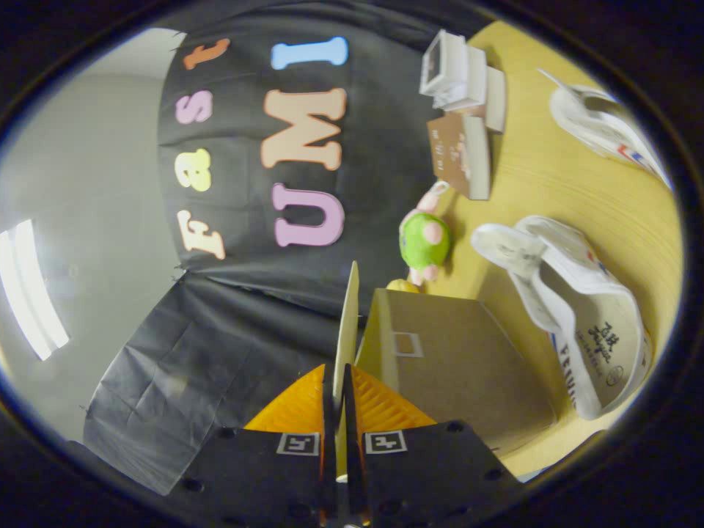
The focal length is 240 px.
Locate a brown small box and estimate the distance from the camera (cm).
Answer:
(460,154), 35.2 cm

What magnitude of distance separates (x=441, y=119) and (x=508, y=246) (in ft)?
1.38

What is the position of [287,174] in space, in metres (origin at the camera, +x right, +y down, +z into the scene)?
(-0.255, -0.414, 0.882)

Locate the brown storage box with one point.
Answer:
[457,359]

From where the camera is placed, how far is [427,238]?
0.47 m

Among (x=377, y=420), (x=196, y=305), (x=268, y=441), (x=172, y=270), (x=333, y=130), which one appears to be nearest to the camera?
(x=268, y=441)

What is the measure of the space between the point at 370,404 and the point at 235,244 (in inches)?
47.65

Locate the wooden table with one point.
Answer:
(545, 176)

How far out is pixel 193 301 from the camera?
42.11 inches

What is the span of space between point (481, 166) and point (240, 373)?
1072mm

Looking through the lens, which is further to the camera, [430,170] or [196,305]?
[196,305]

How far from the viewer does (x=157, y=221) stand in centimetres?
111.1

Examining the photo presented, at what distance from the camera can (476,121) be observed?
277 millimetres

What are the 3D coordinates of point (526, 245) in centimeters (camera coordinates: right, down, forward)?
(13.3, -1.8, 14.7)

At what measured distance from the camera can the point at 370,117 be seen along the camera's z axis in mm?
702

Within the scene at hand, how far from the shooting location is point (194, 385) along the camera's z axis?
70.0 centimetres

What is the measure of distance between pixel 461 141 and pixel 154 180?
4.839 ft

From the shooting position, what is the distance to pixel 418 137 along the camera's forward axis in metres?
0.72

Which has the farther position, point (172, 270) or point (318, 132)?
point (172, 270)

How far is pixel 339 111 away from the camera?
69.9 centimetres
